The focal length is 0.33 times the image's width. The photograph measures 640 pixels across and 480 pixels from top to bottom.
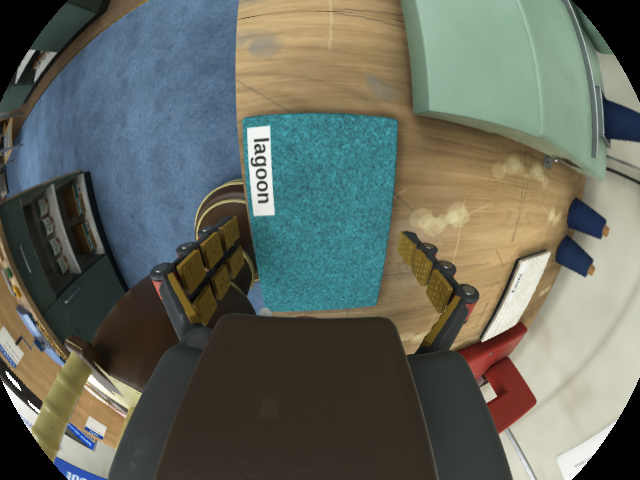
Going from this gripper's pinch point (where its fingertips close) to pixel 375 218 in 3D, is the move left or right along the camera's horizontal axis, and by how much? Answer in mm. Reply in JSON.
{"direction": "right", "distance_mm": 51}

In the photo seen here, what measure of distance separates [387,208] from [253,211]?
119 millimetres

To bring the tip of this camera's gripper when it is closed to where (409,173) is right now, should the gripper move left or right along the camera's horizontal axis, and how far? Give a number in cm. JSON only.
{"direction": "right", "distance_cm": 8.5}

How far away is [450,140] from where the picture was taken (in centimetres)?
16.4

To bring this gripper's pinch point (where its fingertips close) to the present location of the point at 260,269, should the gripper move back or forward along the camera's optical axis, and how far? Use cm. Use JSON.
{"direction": "forward", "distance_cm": 3.0}

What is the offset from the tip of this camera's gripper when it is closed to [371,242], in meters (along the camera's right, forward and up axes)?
(0.050, 0.027, -0.002)

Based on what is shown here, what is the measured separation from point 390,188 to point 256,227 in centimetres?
12.4

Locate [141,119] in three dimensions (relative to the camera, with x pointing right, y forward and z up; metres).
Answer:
(-1.041, 0.760, 0.702)

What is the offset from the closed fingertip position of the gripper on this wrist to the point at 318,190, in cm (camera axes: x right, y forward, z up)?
(-0.1, 0.2, 4.1)

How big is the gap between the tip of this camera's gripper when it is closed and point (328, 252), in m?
0.031

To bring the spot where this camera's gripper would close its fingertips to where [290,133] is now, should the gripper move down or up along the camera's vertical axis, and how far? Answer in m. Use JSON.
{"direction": "up", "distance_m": 0.084}

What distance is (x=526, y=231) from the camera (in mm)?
221

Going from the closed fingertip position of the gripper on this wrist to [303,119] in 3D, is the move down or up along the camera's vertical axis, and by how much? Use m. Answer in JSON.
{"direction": "up", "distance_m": 0.094}

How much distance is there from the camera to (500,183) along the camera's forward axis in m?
0.186

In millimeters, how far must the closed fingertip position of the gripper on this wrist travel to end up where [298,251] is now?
33

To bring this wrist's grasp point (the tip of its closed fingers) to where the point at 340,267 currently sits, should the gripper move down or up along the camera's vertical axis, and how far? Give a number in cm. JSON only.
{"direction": "down", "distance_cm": 2.7}

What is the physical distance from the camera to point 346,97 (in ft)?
0.480

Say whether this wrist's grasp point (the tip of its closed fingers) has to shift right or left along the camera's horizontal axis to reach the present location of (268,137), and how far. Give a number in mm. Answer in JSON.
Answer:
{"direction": "left", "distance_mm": 40}

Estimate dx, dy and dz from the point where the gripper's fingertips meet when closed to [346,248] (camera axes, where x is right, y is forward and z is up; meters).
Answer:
(0.026, 0.027, -0.008)

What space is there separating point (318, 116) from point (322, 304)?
0.609ft
